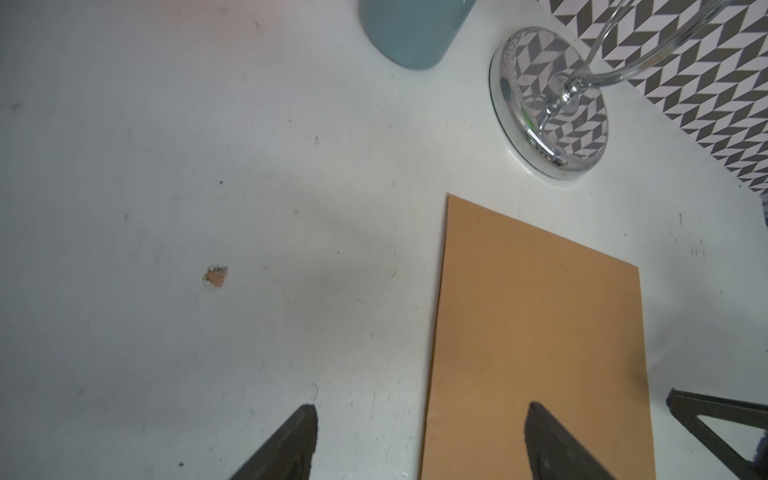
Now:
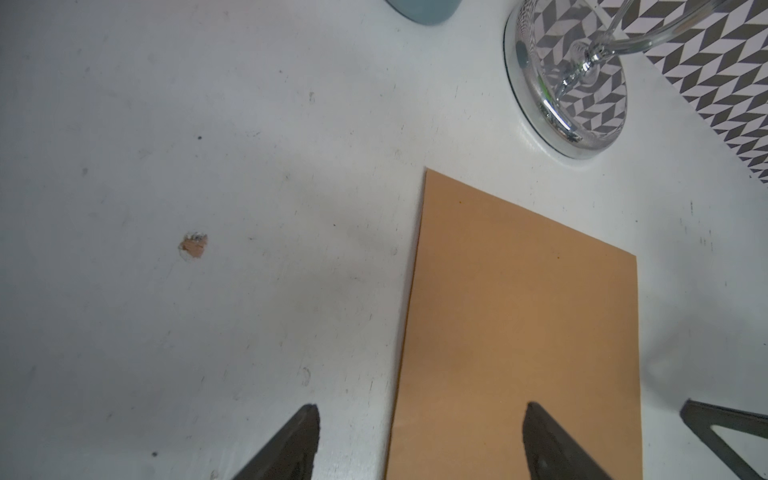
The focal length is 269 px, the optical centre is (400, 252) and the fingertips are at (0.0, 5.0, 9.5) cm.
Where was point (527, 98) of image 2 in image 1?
[512, 128]
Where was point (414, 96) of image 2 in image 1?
[408, 133]
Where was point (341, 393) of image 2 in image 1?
[346, 407]
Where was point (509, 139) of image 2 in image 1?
[498, 165]
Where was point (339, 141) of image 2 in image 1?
[342, 177]
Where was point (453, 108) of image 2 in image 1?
[444, 141]
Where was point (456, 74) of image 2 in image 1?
[446, 110]
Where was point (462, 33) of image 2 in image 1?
[450, 73]
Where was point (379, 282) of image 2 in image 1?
[381, 302]
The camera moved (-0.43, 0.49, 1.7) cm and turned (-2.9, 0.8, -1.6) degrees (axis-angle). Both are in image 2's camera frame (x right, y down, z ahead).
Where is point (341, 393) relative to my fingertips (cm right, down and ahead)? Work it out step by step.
Match in image 1: (346, 407)
Lens distortion: small
Corrected for the turn = (346, 407) rotated by (2.9, -0.8, 1.6) degrees = (340, 388)
Disparity in y = 388 - 393 = -5 px, too small to triangulate
Estimated depth: about 14.4 cm
Right of the camera: about -3.2 cm
Down from the camera: about 7.1 cm
Offset = (right, down, depth) - fingertips = (-3.2, 7.1, 14.4) - (0.0, 5.0, 9.5) = (-3.2, 2.1, 4.9) cm
Between the fingers? no
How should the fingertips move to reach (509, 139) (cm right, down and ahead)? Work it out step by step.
Match in image 1: (498, 165)
Lens distortion: small, but non-square pixels can throw off triangulation
Estimated depth: about 23.2 cm
Right of the camera: about 9.4 cm
Down from the camera: about -9.2 cm
Offset = (right, down, depth) - fingertips = (9.4, -9.2, 23.2) - (0.0, 5.0, 9.5) = (9.4, -14.2, 13.7) cm
Between the fingers? no
